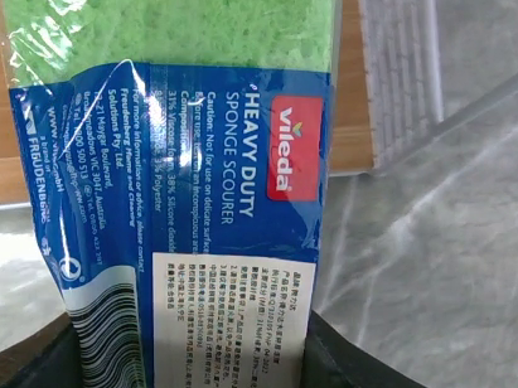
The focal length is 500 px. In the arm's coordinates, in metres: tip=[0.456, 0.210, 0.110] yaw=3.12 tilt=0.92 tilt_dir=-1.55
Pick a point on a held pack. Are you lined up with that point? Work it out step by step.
Held pack: pixel (177, 202)
Spot straight below the gripper: (193, 310)
Gap right in the image ≈ 0.001 m
Gap up in the image ≈ 0.026 m
Image right, in the arm's axes = (cos(yaw), sin(yaw)) = (cos(3.12), sin(3.12)) = (-1.000, 0.022)
Image up, in the arm's axes = (-sin(yaw), cos(yaw)) = (-0.022, -1.000)
Move = gap right × image right + gap up × image up = 0.001 × (-1.000, 0.022) + 0.026 × (-0.022, -1.000) = (-0.002, -0.026) m
Target = tip + move = (0.456, 0.210) + (-0.002, -0.026) = (0.454, 0.184) m
Length of the move = √((-0.002)² + (-0.026)²) = 0.026 m
Lined up (within 0.02 m)? 0.026 ≥ 0.02, so no
